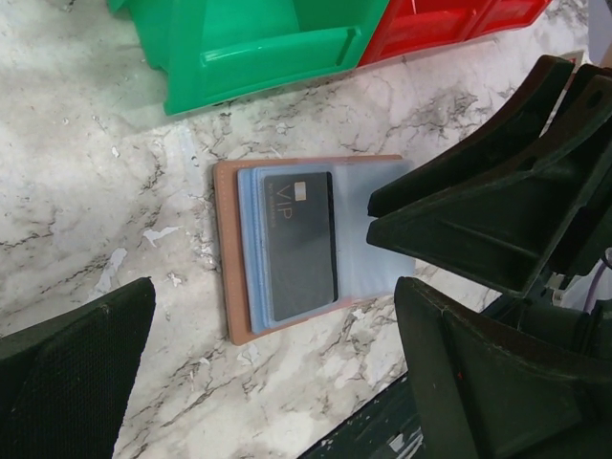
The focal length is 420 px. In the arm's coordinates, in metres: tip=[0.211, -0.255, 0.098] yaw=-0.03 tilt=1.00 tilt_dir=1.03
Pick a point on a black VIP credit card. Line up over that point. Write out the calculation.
Black VIP credit card: at (300, 225)
Spot straight below the gripper: (177, 262)
Offset right in the picture ~ 0.073 m
Offset up in the picture ~ 0.019 m
Picture right, in the arm's axes = (cos(yaw), sin(yaw)) = (cos(-0.03), sin(-0.03)) = (1.000, -0.030)
Picture up, in the arm's axes = (-sin(yaw), cos(yaw)) = (0.030, 1.000)
Move = offset right * picture right + offset up * picture up = 0.073 * (1.000, -0.030) + 0.019 * (0.030, 1.000) = (0.074, 0.017) m
Goal = tip + move = (0.211, -0.255) + (0.074, 0.017) = (0.285, -0.238) m
Distance to move = sqrt(0.074**2 + 0.017**2) = 0.076 m
Lined up to begin with (within 0.02 m)? 0.076 >= 0.02, so no
